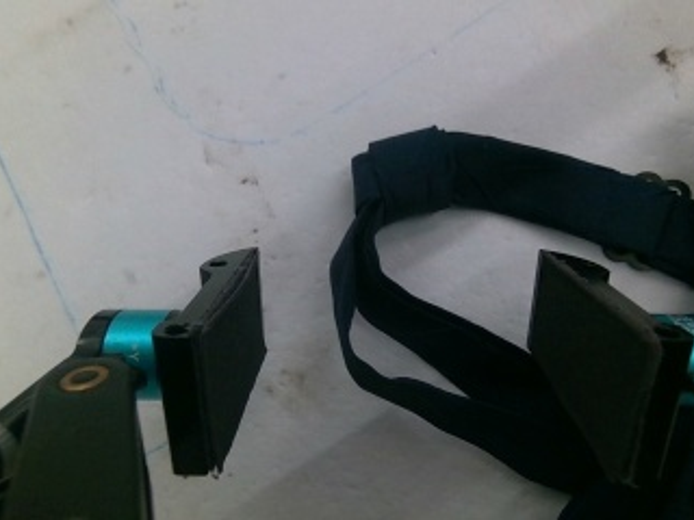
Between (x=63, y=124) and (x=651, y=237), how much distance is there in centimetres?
16.6

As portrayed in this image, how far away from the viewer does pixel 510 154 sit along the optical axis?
11.1 cm

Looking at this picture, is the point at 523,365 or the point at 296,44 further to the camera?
the point at 296,44

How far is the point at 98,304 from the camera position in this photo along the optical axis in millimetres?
129

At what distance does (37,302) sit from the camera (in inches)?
5.18

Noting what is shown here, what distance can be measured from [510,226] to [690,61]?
6.5 cm

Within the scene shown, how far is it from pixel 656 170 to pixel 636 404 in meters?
0.075

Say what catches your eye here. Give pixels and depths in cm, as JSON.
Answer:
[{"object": "looped strap", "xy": [497, 185], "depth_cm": 11.4}]

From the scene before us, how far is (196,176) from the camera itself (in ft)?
0.438

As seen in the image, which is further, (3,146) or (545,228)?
(3,146)

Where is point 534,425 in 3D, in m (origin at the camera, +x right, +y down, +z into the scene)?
(0.038, 0.034, 0.095)

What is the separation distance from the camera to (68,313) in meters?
0.129

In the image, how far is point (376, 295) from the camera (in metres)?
0.113

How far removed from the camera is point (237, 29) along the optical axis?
14.3cm

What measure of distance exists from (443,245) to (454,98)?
42 mm

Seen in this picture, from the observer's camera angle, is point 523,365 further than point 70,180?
No

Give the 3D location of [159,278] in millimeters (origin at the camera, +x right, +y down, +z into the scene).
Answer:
(-51, 5, 128)

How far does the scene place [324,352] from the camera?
11.7cm
